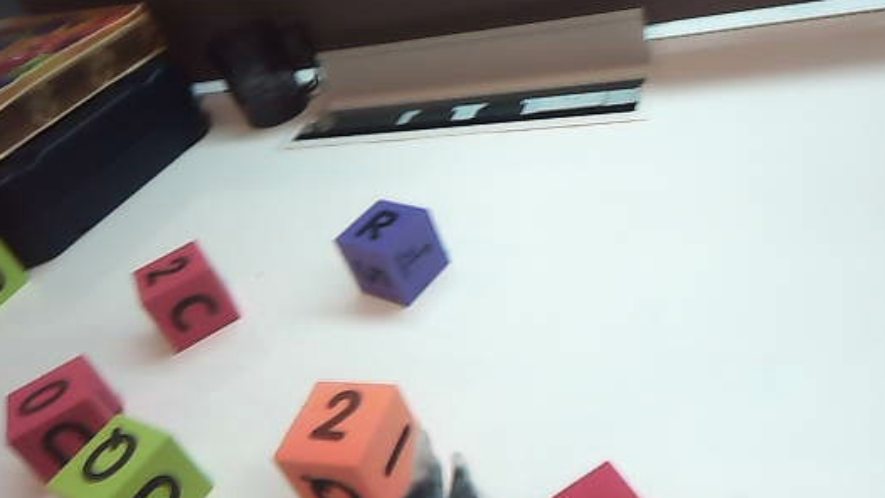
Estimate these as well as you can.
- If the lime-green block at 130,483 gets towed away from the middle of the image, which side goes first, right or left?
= left
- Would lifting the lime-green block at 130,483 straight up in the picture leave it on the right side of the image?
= no
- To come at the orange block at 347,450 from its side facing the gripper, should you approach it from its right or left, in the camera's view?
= right
